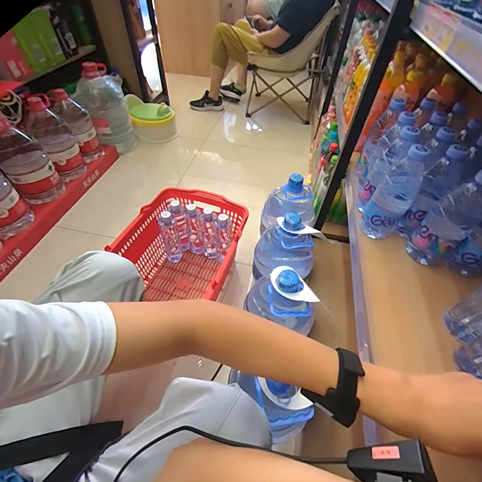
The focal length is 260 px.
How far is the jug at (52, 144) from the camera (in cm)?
102.7
